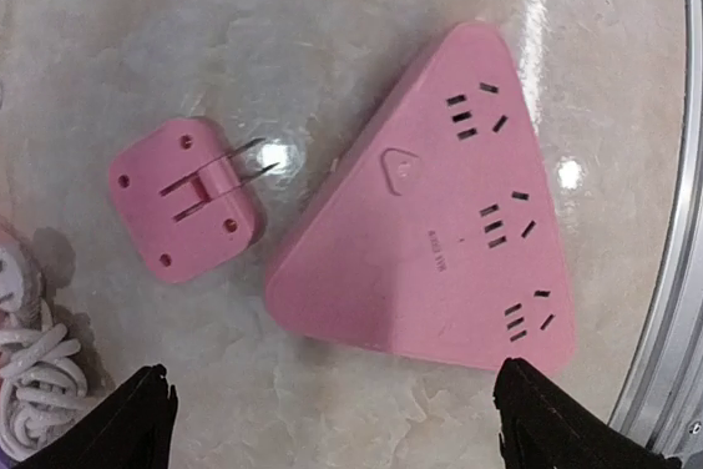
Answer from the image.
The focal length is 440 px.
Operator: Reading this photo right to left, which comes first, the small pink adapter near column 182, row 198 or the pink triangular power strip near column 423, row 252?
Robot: the pink triangular power strip
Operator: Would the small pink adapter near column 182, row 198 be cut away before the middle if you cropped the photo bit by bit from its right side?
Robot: no
